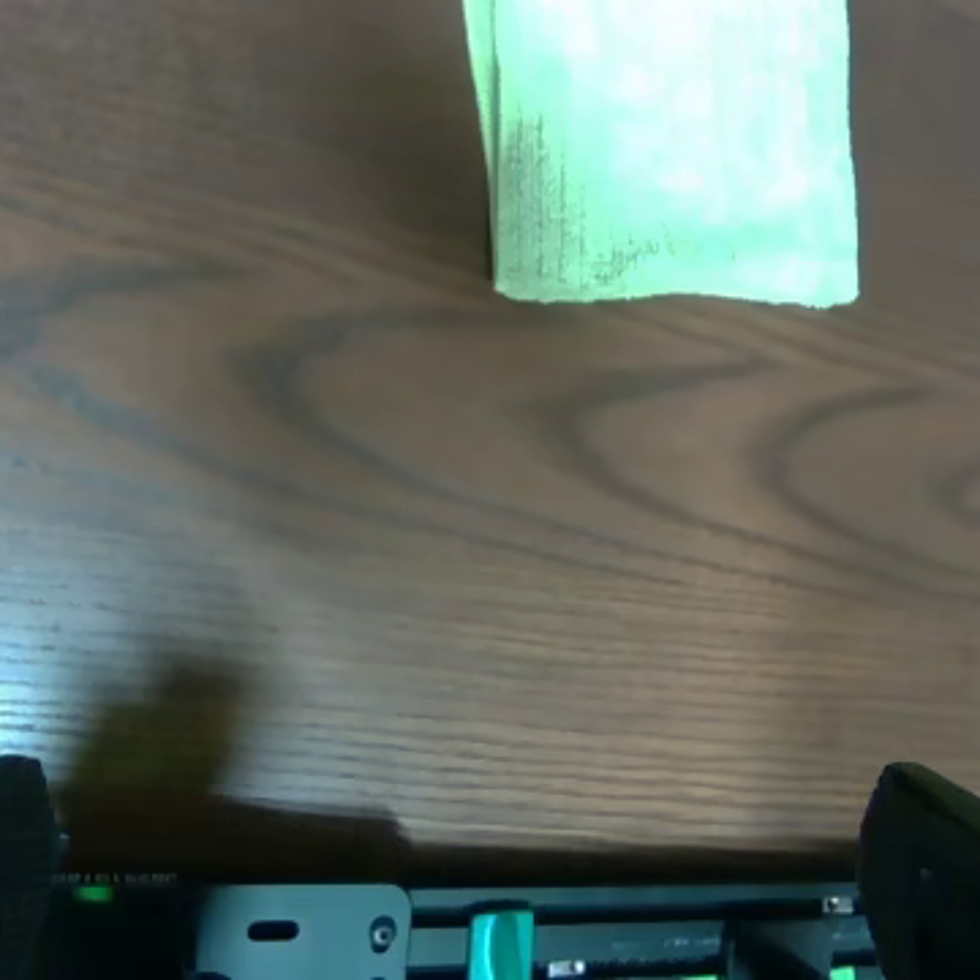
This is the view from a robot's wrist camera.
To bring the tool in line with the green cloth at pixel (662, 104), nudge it right.
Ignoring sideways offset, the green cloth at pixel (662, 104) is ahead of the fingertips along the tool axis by 0.301 m.
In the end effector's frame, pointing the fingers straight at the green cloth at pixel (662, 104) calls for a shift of 0.083 m right and 0.057 m up.
